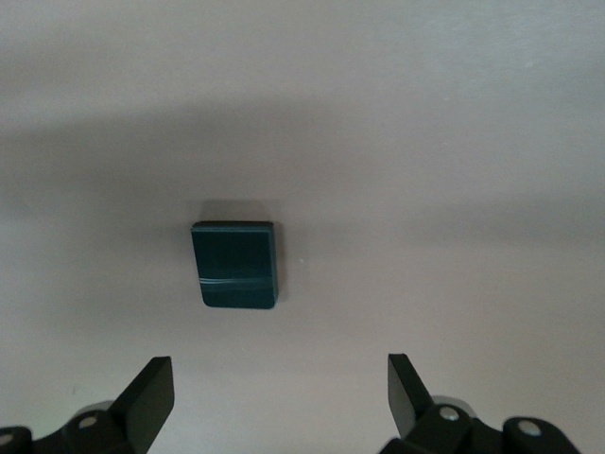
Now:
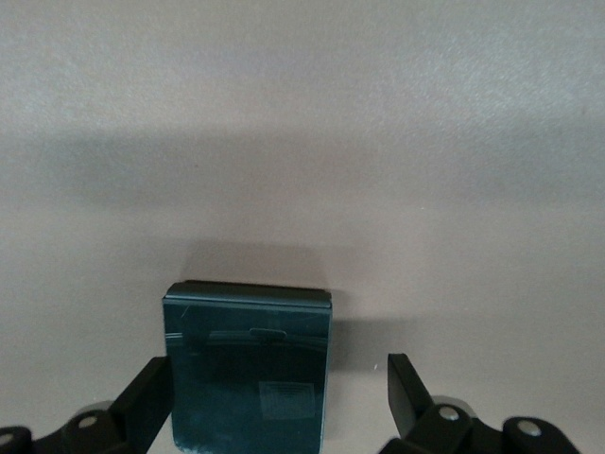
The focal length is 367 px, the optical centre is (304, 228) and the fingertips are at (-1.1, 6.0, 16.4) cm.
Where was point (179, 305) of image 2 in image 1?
[203, 231]
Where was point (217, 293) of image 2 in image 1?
[230, 226]
